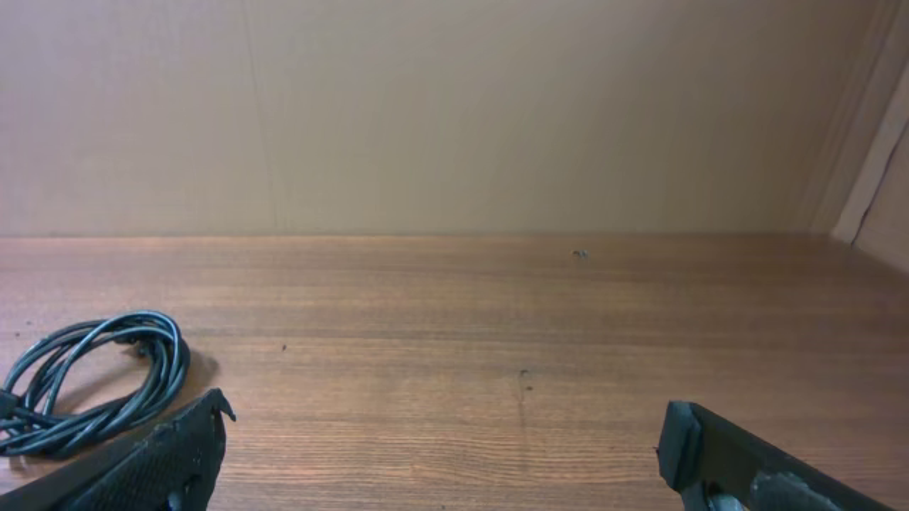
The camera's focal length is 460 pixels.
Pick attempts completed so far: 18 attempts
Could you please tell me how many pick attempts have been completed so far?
So far, 18 pick attempts have been completed.
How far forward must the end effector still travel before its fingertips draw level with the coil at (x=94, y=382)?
~219 mm.
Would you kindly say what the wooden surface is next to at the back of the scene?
The wooden surface is next to a plain, pale upright panel at the back.
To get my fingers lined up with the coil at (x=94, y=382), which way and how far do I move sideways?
290 mm left.
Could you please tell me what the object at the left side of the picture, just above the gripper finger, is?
A coiled dark cable
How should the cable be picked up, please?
Please grip the bundled loops together and lift gently so that they don't come undone or snag.
